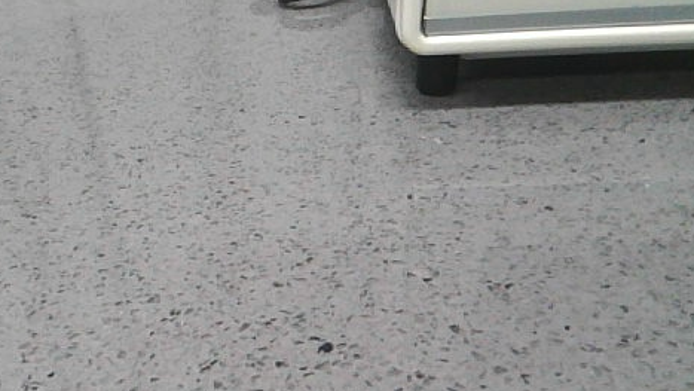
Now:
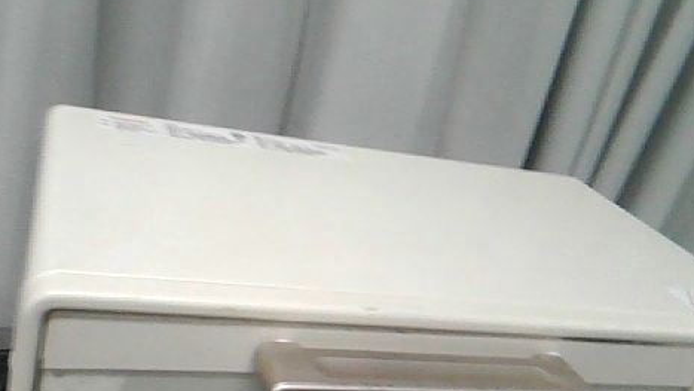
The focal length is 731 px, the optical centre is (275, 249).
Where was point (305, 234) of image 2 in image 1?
out of view
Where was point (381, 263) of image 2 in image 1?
out of view
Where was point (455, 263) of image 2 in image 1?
out of view
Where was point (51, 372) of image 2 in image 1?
out of view
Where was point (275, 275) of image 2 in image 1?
out of view
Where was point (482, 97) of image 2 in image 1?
out of view
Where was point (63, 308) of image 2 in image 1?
out of view
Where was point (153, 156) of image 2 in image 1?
out of view
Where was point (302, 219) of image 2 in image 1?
out of view
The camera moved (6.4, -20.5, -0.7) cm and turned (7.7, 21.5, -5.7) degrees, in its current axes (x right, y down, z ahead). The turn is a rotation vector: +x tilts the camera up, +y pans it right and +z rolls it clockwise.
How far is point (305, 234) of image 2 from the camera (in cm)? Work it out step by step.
In image 1: out of view, so can't triangulate
Depth ≈ 32.1 cm
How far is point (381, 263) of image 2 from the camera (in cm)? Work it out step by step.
In image 1: out of view, so can't triangulate
Depth ≈ 31.1 cm
